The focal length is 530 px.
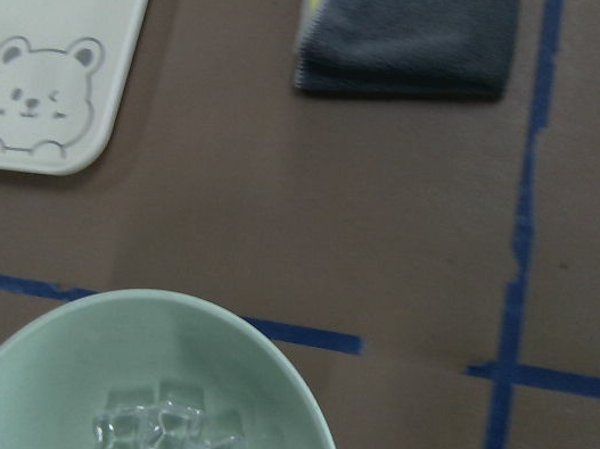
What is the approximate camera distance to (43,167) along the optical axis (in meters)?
0.347

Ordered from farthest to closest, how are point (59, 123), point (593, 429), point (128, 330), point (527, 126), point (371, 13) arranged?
point (59, 123) → point (371, 13) → point (527, 126) → point (593, 429) → point (128, 330)

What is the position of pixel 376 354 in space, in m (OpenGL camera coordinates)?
(0.040, -0.068, -0.277)

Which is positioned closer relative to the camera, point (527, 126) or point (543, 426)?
point (543, 426)

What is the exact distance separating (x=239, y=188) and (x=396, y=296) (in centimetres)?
11.4

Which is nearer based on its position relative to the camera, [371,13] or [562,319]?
[562,319]

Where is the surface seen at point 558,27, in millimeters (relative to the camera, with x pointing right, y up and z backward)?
(145, 111, -298)

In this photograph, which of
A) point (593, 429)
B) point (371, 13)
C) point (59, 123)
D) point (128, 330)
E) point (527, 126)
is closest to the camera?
point (128, 330)

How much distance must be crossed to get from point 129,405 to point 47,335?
44 mm

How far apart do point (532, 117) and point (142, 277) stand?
0.242 metres

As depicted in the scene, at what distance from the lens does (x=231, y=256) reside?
1.018 ft

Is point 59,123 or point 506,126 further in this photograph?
point 59,123

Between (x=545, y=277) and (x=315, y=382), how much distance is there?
0.427 ft

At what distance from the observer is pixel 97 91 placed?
363mm

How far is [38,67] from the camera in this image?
38.1 cm

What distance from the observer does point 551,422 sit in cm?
25.1

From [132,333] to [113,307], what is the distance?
0.54 inches

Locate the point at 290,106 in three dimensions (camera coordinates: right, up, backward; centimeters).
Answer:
(-0.6, 7.3, -32.6)

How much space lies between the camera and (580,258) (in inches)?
10.48

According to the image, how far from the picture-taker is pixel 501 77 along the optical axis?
286 millimetres

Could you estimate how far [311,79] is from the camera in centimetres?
31.6

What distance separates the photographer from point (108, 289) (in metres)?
0.323

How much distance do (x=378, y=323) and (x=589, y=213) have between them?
0.121 m
